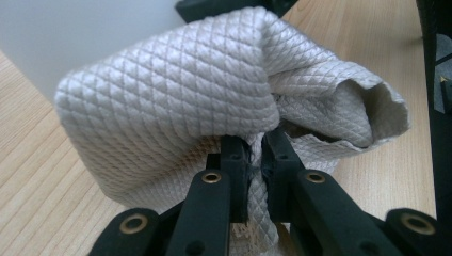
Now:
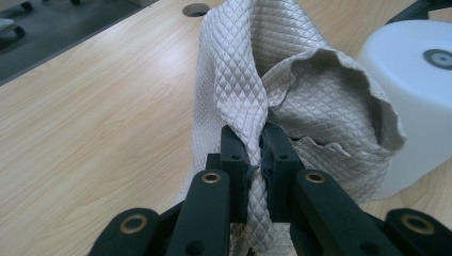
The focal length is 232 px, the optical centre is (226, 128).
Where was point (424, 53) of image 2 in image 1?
out of view
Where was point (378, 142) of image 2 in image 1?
moved
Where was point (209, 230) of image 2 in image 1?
on the gripper
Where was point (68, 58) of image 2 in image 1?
out of view
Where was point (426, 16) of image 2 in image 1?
out of view
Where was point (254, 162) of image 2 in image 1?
moved
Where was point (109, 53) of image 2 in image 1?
out of view
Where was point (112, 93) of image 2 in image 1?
out of view
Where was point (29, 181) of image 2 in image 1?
out of view
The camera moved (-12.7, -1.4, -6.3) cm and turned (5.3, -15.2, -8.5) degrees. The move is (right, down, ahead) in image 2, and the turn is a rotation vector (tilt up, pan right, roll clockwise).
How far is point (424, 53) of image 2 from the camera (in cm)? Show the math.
In image 1: out of view, so can't triangulate
Depth by eye ≈ 13.5 cm
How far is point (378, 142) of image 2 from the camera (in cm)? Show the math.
In image 1: it moved, so can't triangulate
Depth by eye ≈ 10.3 cm
